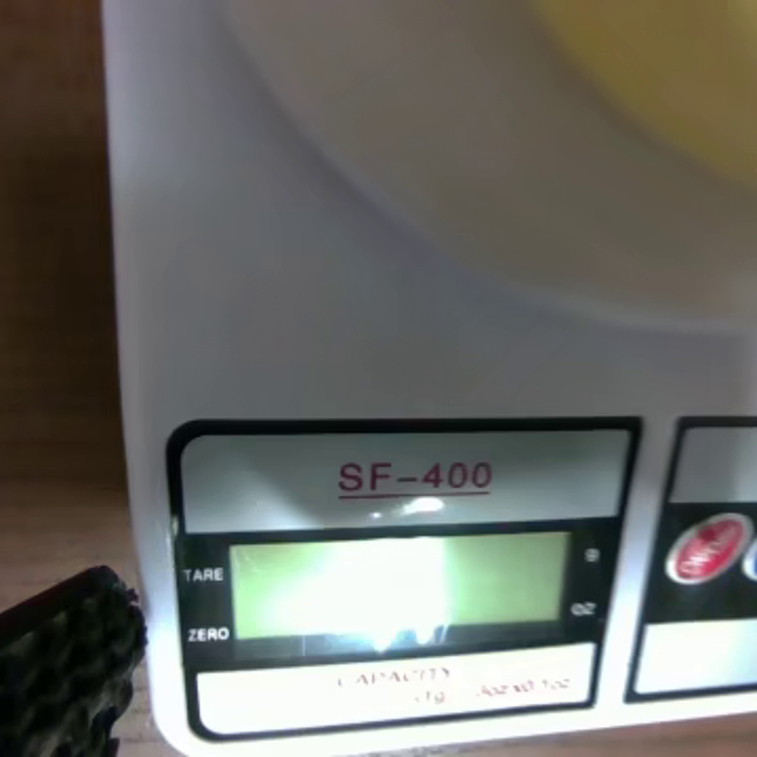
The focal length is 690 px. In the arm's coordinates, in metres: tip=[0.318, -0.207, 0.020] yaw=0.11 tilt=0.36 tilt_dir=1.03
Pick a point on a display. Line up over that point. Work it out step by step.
Display: at (381, 589)
Going straight down, the gripper lands at: (443, 586)
Error right in the image ≈ -0.009 m
Error up in the image ≈ 0.001 m
Image right, in the arm's axes = (cos(yaw), sin(yaw)) = (cos(0.11), sin(0.11)) = (0.994, 0.110)
Image up, in the arm's axes = (-sin(yaw), cos(yaw)) = (-0.110, 0.994)
Move = error right · image right + error up · image up = -0.009 · (0.994, 0.110) + 0.001 · (-0.110, 0.994) = (-0.009, 0.000) m
Target = tip + move = (0.318, -0.207) + (-0.009, 0.000) = (0.309, -0.207) m
Length of the move = √((-0.009)² + 0.000²) = 0.009 m
Lined up before moving (within 0.02 m)? 0.009 < 0.02, so yes
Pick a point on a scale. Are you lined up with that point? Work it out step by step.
Scale: at (493, 484)
Going straight down, the gripper lands at: (443, 586)
Error right in the image ≈ 0.007 m
Error up in the image ≈ 0.017 m
Image right, in the arm's axes = (cos(yaw), sin(yaw)) = (cos(0.11), sin(0.11)) = (0.994, 0.110)
Image up, in the arm's axes = (-sin(yaw), cos(yaw)) = (-0.110, 0.994)
Move = error right · image right + error up · image up = 0.007 · (0.994, 0.110) + 0.017 · (-0.110, 0.994) = (0.005, 0.018) m
Target = tip + move = (0.318, -0.207) + (0.005, 0.018) = (0.323, -0.189) m
Length of the move = √(0.005² + 0.018²) = 0.019 m
Lined up (within 0.02 m)? 0.019 < 0.02, so yes
